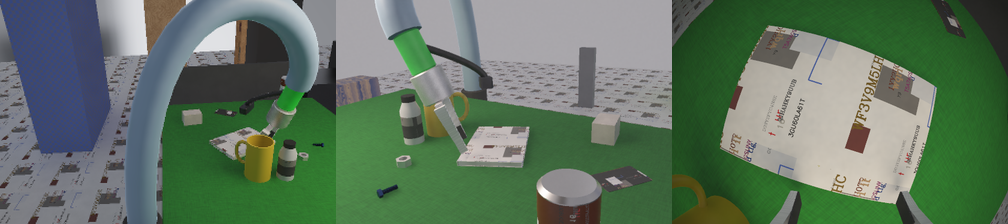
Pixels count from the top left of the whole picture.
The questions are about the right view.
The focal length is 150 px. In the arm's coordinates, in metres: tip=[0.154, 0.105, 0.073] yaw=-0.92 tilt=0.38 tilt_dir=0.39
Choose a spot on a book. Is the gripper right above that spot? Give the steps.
Book: at (829, 116)
Spot straight below the gripper: (846, 191)
Offset right in the picture ≈ -0.017 m
Offset up in the picture ≈ 0.065 m
Picture right, in the arm's axes = (cos(yaw), sin(yaw)) = (cos(-0.92), sin(-0.92)) = (0.606, -0.796)
Picture up, in the arm's axes = (-sin(yaw), cos(yaw)) = (0.796, 0.606)
Move = offset right * picture right + offset up * picture up = -0.017 * (0.606, -0.796) + 0.065 * (0.796, 0.606) = (0.041, 0.053) m
Target = tip + move = (0.154, 0.105) + (0.041, 0.053) = (0.195, 0.158) m
Distance to move = sqrt(0.041^2 + 0.053^2) = 0.067 m
Lined up (within 0.02 m)? 0.067 >= 0.02, so no
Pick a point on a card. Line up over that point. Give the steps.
Card: at (947, 16)
Spot straight below the gripper: (846, 191)
Offset right in the picture ≈ 0.160 m
Offset up in the picture ≈ 0.246 m
Picture right, in the arm's axes = (cos(yaw), sin(yaw)) = (cos(-0.92), sin(-0.92)) = (0.606, -0.796)
Picture up, in the arm's axes = (-sin(yaw), cos(yaw)) = (0.796, 0.606)
Move = offset right * picture right + offset up * picture up = 0.160 * (0.606, -0.796) + 0.246 * (0.796, 0.606) = (0.293, 0.022) m
Target = tip + move = (0.154, 0.105) + (0.293, 0.022) = (0.447, 0.127) m
Distance to move = sqrt(0.293^2 + 0.022^2) = 0.294 m
Already lined up (within 0.02 m)? 0.294 >= 0.02, so no
